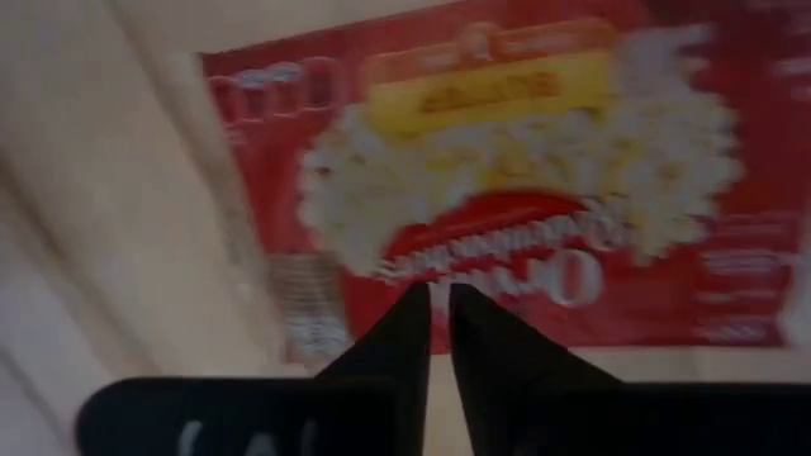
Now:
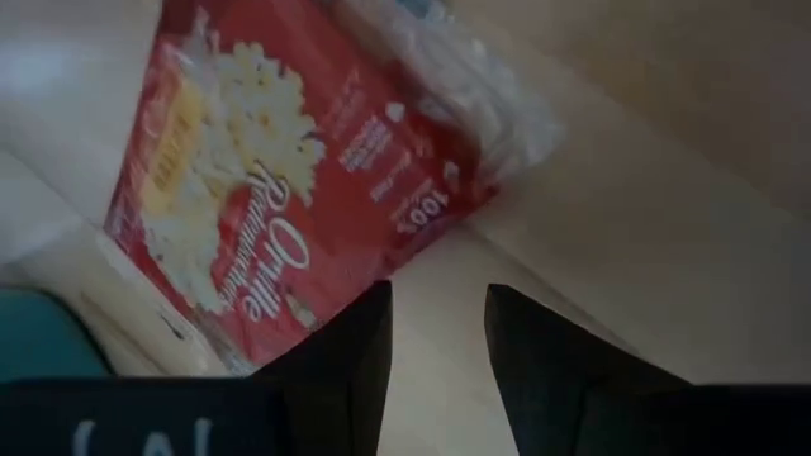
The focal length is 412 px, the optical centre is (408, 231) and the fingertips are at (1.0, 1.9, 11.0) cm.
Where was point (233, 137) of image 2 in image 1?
[617, 156]
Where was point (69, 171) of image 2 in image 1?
out of view
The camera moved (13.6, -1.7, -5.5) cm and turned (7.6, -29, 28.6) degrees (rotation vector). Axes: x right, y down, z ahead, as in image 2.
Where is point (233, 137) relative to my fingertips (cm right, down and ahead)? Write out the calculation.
Match in image 1: (617, 156)
Lens distortion: small
Without the rotation = (617, 156) rotated by (-7.6, 29, -28.6) degrees = (884, -10)
Shift in x = 884 - 233 = 651 px
Pixels from centre = 884 - 408 = 476 px
Depth = (focal length · move right - pixels from centre · move ahead) / shift = (412 · 13.6 - 476 · (-5.5)) / 651 = (5603.2 - (-2618)) / 651 = 8221.2 / 651 = 12.6 cm
Right of the camera = (x - centre x) · depth / focal length = (233 - 408) · 12.6 / 412 = -5.4 cm
Down from the camera = (y - centre y) · depth / focal length = (137 - 231) · 12.6 / 412 = -2.9 cm
From the fingertips = (right, down, depth) - fingertips = (-5.4, -2.9, 12.6) - (1.0, 1.9, 11.0) = (-6.4, -4.8, 1.6) cm
Between the fingers? no
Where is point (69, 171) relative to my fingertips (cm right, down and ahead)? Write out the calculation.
Match in image 1: out of view, so can't triangulate
Estimated depth ≈ 20.4 cm
Right of the camera ≈ -17.1 cm
Down from the camera ≈ -3.0 cm
From the fingertips = (right, down, depth) - fingertips = (-17.1, -3.0, 20.4) - (1.0, 1.9, 11.0) = (-18.1, -4.9, 9.4) cm
Between the fingers? no
